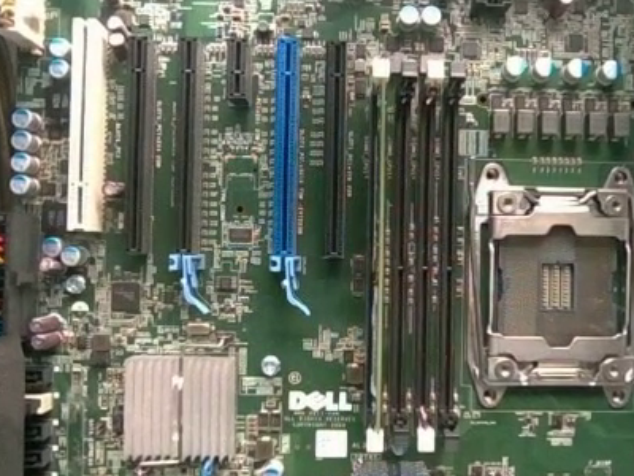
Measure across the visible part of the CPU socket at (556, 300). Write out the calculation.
Physical size ~ 8.4 cm
Endpoints: (556, 189), (556, 386)
Apparent size = 386 - 189 = 197 px
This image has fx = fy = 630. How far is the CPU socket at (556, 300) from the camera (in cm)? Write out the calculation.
Depth = focal length * physical size / apparent size = 630 * 8.4 / 197 = 26.9 cm
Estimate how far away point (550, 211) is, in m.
0.265
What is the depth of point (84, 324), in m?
0.265
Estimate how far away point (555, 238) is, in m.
0.268
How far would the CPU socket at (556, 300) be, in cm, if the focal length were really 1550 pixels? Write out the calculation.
Depth = focal length * physical size / apparent size = 1550 * 8.4 / 197 = 66.1 cm
